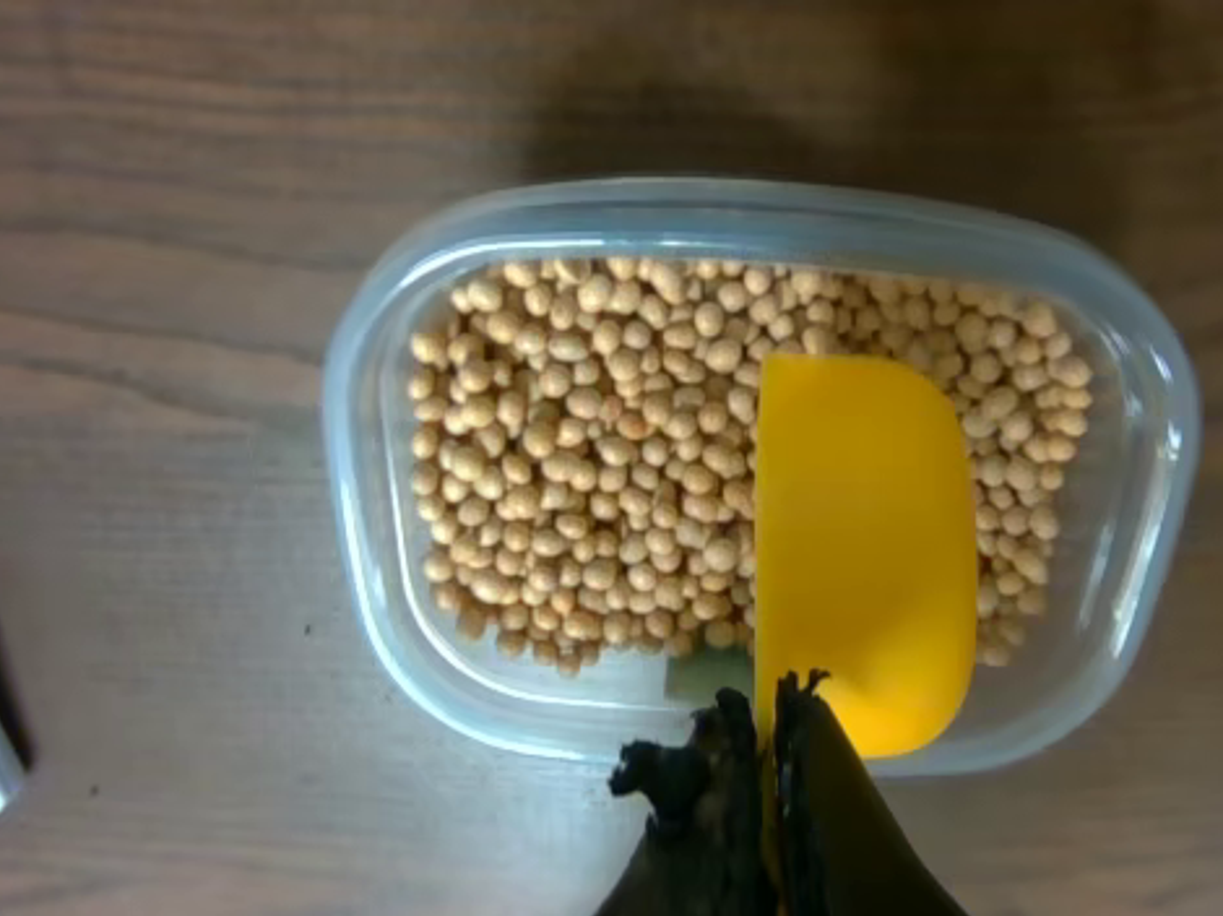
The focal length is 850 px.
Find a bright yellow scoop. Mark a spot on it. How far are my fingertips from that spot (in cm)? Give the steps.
Where the fingertips would meet: pixel (736, 774), depth ≈ 9.5 cm
Bright yellow scoop: pixel (865, 542), depth ≈ 11.5 cm
Ahead = object depth - fingertip depth = 11.5 - 9.5 = 2.0 cm
Right of the fingertips ≈ 1.7 cm
Down from the fingertips ≈ -2.4 cm
Total distance = √(ahead² + right² + down²) = √(2.0² + 1.7² + (-2.4)²) = 3.6 cm
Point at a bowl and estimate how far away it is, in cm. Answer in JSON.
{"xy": [766, 222], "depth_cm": 14.2}
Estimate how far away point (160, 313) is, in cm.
21.6
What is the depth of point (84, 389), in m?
0.224
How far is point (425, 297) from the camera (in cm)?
15.1
